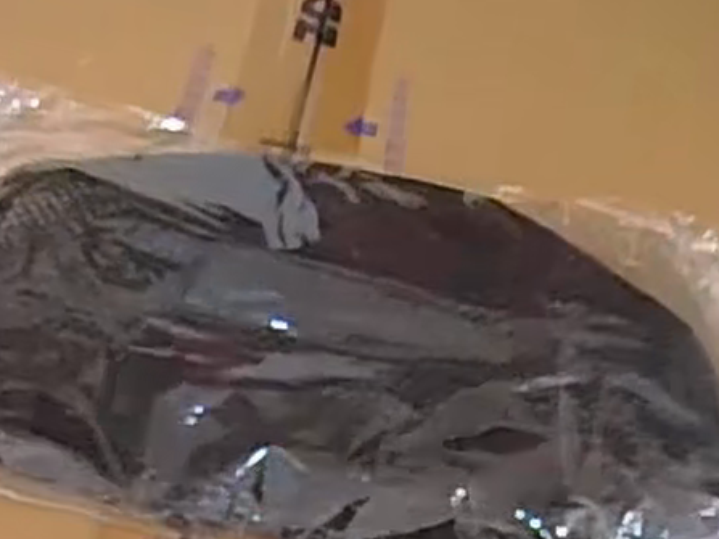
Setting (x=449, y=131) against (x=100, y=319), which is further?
(x=449, y=131)

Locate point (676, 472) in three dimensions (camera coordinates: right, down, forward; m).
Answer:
(0.094, 0.060, 0.361)

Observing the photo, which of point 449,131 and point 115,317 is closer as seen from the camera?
point 115,317

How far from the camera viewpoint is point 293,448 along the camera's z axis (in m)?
0.372

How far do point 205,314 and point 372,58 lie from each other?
175 mm

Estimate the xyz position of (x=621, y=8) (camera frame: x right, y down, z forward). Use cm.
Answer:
(11.4, -11.3, 54.3)

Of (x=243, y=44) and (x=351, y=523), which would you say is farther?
(x=243, y=44)

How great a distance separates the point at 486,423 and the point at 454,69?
20.6 cm

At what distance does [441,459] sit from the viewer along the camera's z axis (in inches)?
14.31

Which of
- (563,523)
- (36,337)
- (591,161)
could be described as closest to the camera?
(563,523)

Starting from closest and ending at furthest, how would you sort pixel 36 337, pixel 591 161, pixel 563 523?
pixel 563 523 → pixel 36 337 → pixel 591 161

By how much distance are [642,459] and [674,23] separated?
242mm

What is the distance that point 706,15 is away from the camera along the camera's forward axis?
21.13 inches

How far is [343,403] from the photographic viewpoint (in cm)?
37.8

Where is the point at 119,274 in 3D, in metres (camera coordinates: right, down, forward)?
(-0.081, 0.002, 0.413)

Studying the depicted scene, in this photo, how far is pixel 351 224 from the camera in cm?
42.1

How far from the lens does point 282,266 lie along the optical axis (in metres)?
0.411

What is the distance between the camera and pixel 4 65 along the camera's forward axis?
494 mm

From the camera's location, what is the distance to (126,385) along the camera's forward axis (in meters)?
0.390

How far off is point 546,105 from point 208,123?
13.9 centimetres

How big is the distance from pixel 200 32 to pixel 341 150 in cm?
9.3

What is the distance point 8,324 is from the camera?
400 mm

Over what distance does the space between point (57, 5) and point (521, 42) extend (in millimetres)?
198
